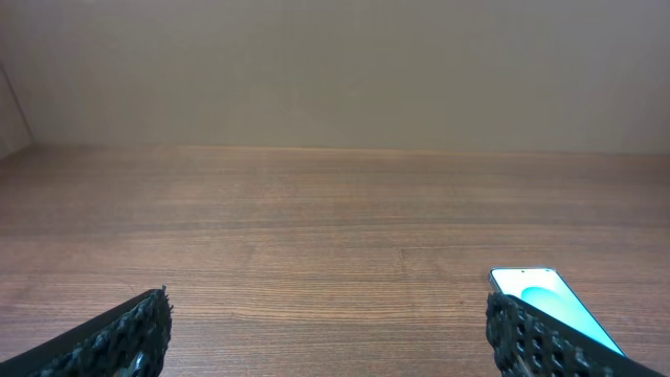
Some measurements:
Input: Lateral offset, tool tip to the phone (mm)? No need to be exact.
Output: 198 to the right
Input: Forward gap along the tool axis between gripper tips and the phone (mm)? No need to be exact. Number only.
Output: 186
